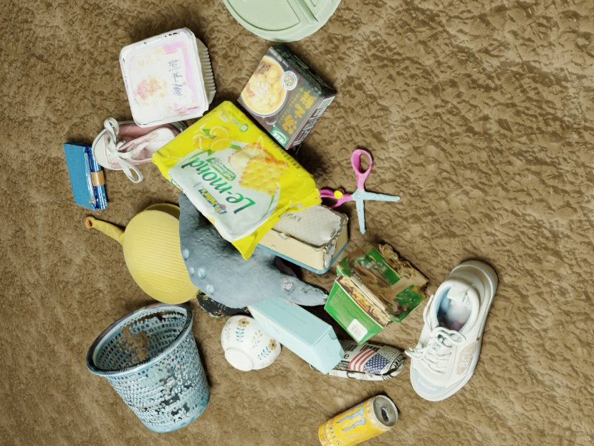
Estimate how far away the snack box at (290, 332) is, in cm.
107.4
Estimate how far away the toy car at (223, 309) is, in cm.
119.5
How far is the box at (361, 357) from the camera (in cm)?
106.2
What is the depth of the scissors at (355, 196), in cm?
97.1
